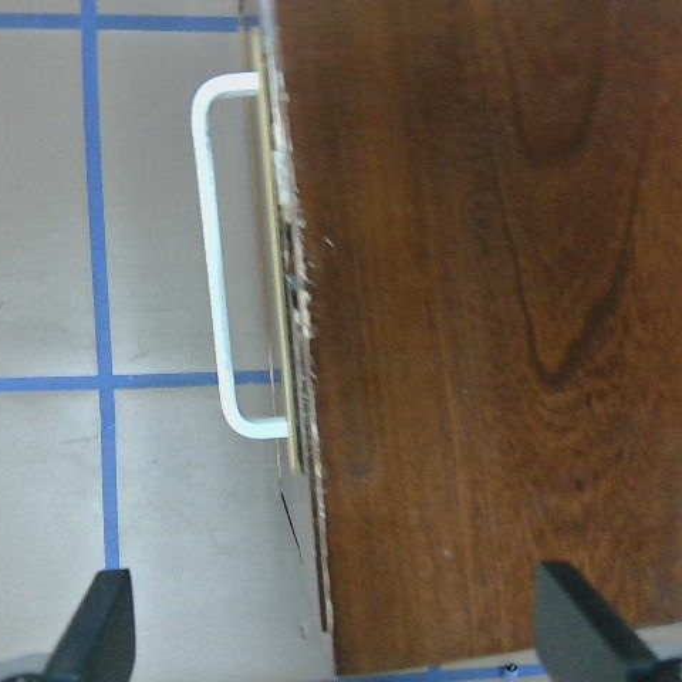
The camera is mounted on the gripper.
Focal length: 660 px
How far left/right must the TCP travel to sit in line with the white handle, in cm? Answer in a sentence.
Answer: The sideways correction needed to align the end effector with the white handle is 3.6 cm to the left.
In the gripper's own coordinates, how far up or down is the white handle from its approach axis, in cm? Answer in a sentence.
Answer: From the hand camera's perspective, the white handle is offset from the gripper centerline by 15.6 cm up.
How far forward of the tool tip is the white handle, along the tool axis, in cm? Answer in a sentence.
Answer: Moving straight along its axis, the tool tip reaches the level of the white handle after 15.2 cm.
